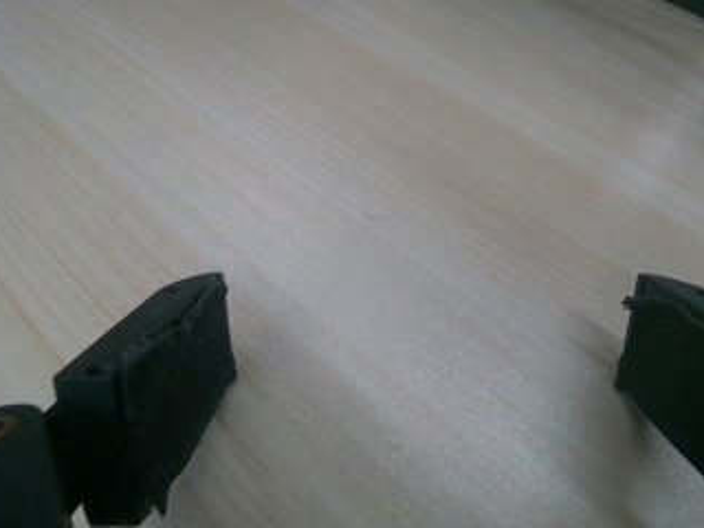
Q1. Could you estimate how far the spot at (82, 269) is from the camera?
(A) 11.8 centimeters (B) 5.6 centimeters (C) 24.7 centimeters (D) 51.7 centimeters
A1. (A)

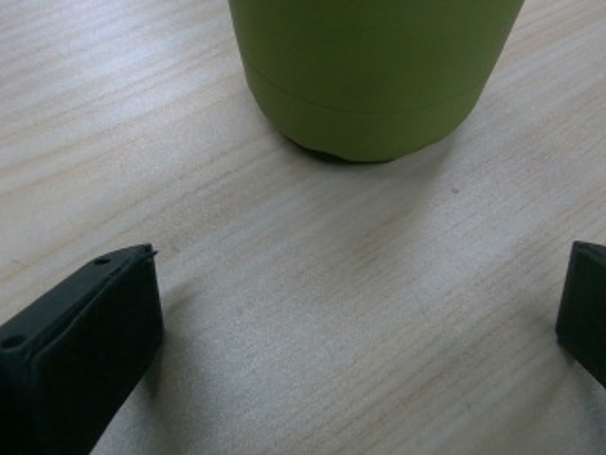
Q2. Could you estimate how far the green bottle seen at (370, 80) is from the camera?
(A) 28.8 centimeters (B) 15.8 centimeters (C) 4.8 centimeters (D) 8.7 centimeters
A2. (D)

